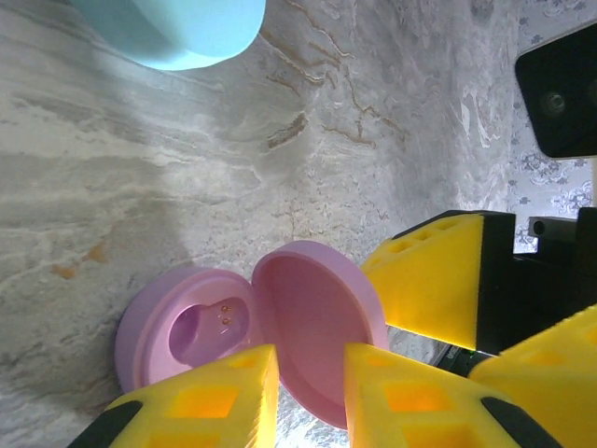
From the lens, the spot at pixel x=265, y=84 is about twelve centimetres away.
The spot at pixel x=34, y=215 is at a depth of eight centimetres.
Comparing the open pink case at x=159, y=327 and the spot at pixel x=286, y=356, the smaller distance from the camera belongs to the open pink case at x=159, y=327.
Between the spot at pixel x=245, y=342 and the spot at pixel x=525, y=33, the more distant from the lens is the spot at pixel x=525, y=33.
